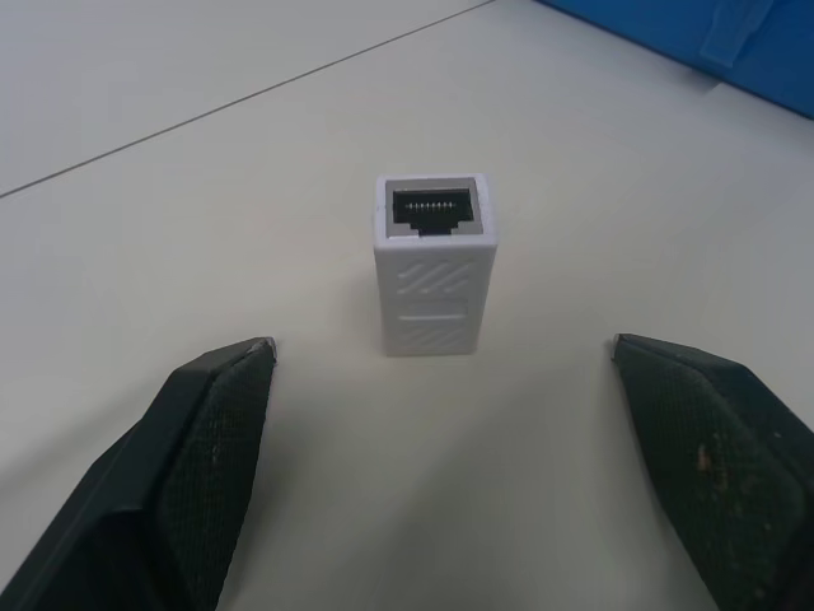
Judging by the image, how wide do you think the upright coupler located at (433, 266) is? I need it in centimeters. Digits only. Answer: 2.1
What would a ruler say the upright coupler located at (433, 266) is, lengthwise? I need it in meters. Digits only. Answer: 0.038
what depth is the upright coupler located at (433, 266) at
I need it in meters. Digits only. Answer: 0.090
